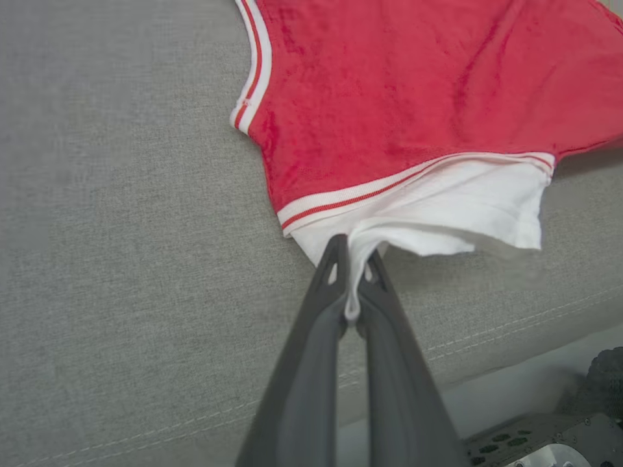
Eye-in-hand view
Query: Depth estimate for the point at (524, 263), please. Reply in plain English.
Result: The depth is 8.2 inches.
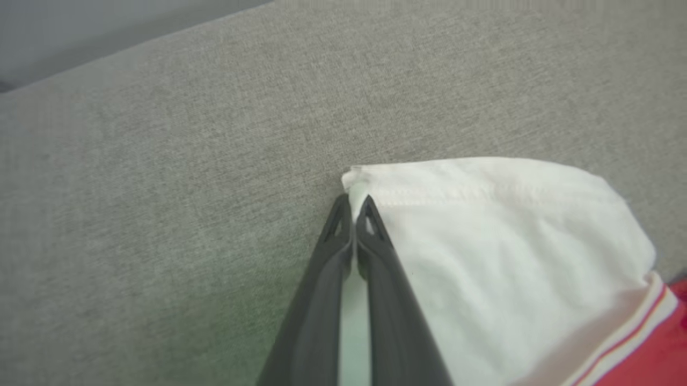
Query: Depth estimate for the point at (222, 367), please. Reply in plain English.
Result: The depth is 3.4 inches.
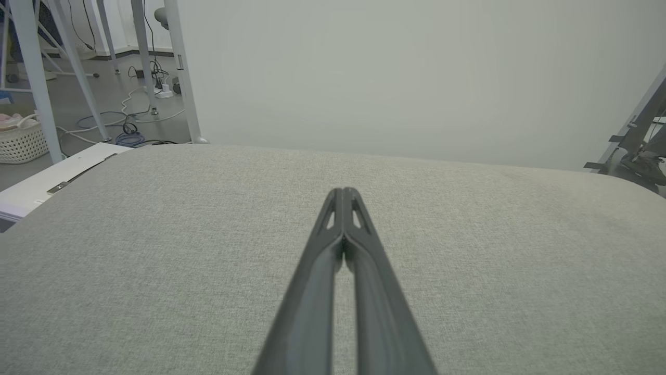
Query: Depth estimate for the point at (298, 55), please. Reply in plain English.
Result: The depth is 22.9 inches.
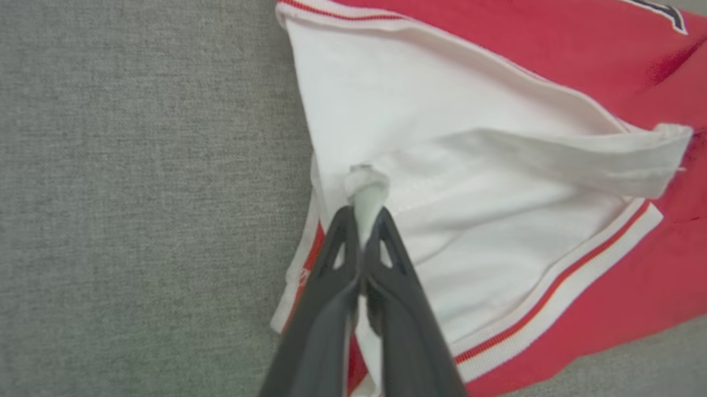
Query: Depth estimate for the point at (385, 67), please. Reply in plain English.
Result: The depth is 5.9 inches.
